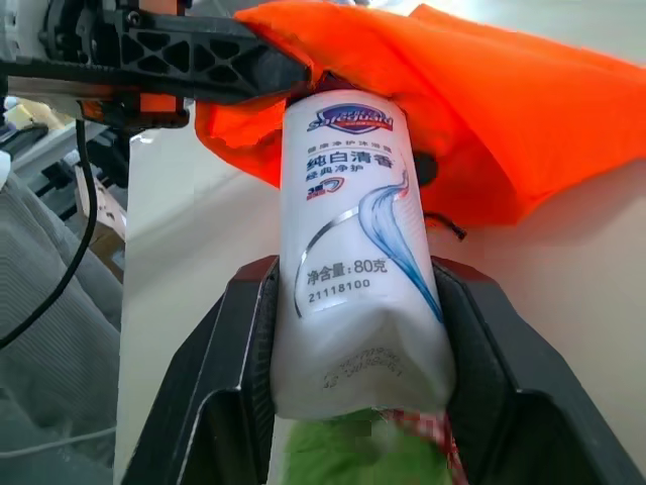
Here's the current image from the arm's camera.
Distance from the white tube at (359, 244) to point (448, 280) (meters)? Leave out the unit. 0.018
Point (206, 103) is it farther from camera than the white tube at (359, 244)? yes
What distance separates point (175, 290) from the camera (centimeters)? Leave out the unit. 24.0
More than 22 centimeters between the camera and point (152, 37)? no
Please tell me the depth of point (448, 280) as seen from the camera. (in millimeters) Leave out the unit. 76
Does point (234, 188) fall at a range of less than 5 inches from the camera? no
